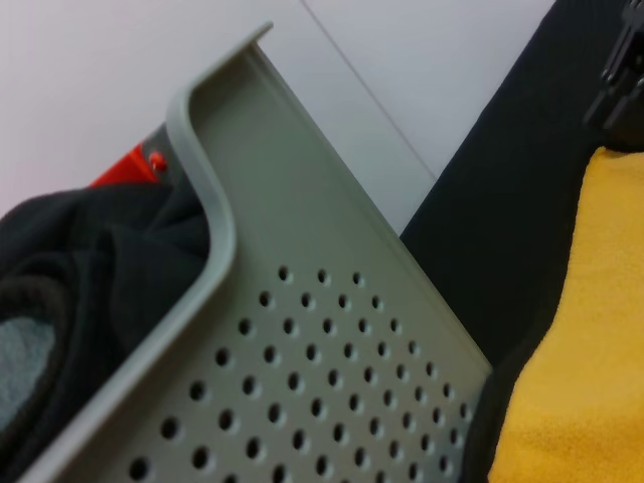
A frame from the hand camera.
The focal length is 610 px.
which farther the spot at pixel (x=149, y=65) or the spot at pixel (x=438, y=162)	The spot at pixel (x=438, y=162).
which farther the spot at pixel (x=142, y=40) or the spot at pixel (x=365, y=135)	The spot at pixel (x=365, y=135).
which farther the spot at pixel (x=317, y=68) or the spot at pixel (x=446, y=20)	The spot at pixel (x=446, y=20).
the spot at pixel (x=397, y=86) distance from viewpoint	0.565 metres.
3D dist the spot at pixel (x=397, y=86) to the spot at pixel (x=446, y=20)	0.098 metres.
